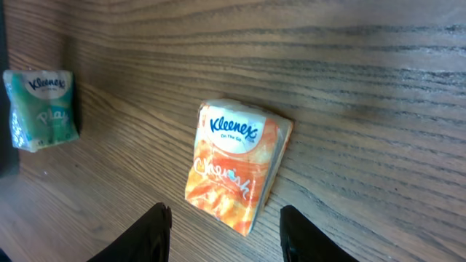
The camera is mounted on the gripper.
Measure how far the packet at pixel (243, 133) sits above or below the gripper's centerline in the wrist view. Answer in inches. Reply in plain English.
Just 0.6 inches up.
What move in the gripper's own frame would carry the fingertips to the teal pack at pixel (39, 89) (inches)? Reply in plain English.
6.9 inches left, 0.6 inches up and 5.4 inches forward in the gripper frame.
how far sideways is the packet at pixel (243, 133) from the tool tip
Answer in inches. Reply in plain English.
Probably 0.3 inches right.
How far off is the packet at pixel (243, 133) from whoever took this picture (inches)? Reply in plain English.
Estimated at 5.1 inches.
